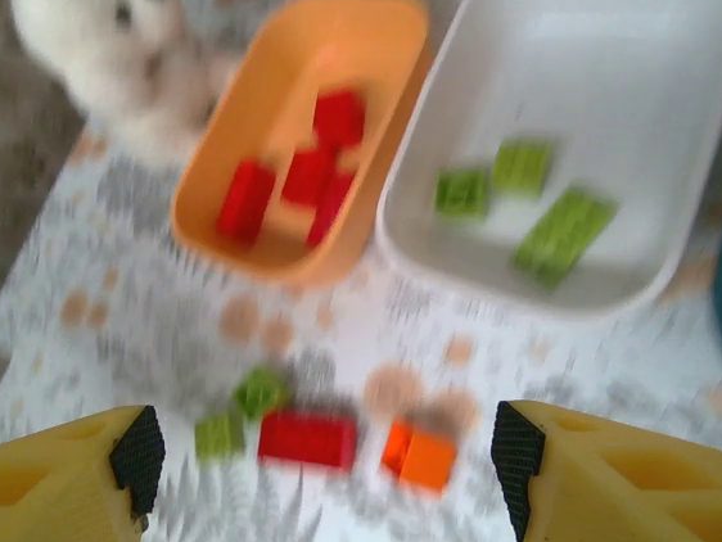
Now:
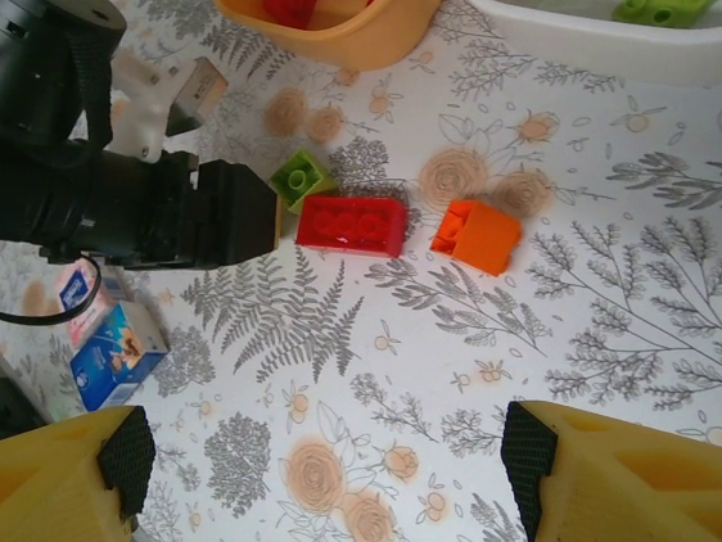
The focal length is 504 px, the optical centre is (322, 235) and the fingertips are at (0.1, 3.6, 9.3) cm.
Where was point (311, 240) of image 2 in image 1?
[270, 453]
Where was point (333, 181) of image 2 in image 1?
[287, 393]
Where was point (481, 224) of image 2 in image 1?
[420, 451]
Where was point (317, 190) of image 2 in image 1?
[273, 403]
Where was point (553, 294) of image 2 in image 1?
[489, 510]
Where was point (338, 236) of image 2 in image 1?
[295, 451]
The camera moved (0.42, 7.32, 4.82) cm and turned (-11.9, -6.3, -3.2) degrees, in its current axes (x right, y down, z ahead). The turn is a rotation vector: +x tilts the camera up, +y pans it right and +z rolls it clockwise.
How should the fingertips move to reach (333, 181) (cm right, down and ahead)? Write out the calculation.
In image 1: (287, 393)
Lens distortion: small
Corrected for the turn = (287, 393) rotated by (11.9, 6.3, 3.2) degrees = (337, 283)
Parallax in y = 283 - 181 = 102 px
Pixels from centre = 283 - 235 = 48 px
Depth = (focal length * move down - pixels from centre * move ahead) / parallax = (504 * 7.32 - 48 * 4.82) / 102 = (3689.28 - 231.36) / 102 = 3457.92 / 102 = 33.9 cm
Right of the camera = (x - centre x) * depth / focal length = (333 - 322) * 33.9 / 504 = 0.7 cm
Down from the camera = (y - centre y) * depth / focal length = (181 - 235) * 33.9 / 504 = -3.6 cm
Offset = (right, down, depth) - fingertips = (0.7, -3.6, 33.9) - (0.1, 3.6, 9.3) = (0.6, -7.2, 24.6) cm
Between the fingers? no
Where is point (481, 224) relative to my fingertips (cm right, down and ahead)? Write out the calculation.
In image 1: (420, 451)
Lens distortion: small
Corrected for the turn = (420, 451) rotated by (11.9, 6.3, 3.2) degrees = (462, 346)
Parallax in y = 346 - 224 = 122 px
Pixels from centre = 346 - 235 = 111 px
Depth = (focal length * move down - pixels from centre * move ahead) / parallax = (504 * 7.32 - 111 * 4.82) / 122 = (3689.28 - 535.02) / 122 = 3154.26 / 122 = 25.9 cm
Right of the camera = (x - centre x) * depth / focal length = (481 - 322) * 25.9 / 504 = 8.2 cm
Down from the camera = (y - centre y) * depth / focal length = (224 - 235) * 25.9 / 504 = -0.6 cm
Offset = (right, down, depth) - fingertips = (8.2, -0.6, 25.9) - (0.1, 3.6, 9.3) = (8.1, -4.2, 16.6) cm
Between the fingers? no
